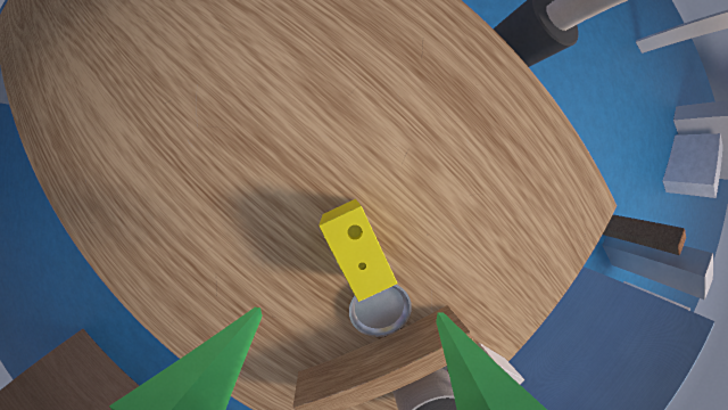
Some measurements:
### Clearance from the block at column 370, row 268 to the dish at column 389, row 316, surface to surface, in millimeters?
12 millimetres

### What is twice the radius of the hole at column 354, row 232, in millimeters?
12 millimetres

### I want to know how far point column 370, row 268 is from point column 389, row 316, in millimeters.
103 millimetres

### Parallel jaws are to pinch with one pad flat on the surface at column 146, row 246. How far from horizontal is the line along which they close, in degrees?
90 deg

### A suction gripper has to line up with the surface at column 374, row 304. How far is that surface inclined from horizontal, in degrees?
0 deg

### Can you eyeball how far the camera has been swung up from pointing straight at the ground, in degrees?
8 deg

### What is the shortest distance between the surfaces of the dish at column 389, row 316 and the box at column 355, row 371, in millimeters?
6 millimetres

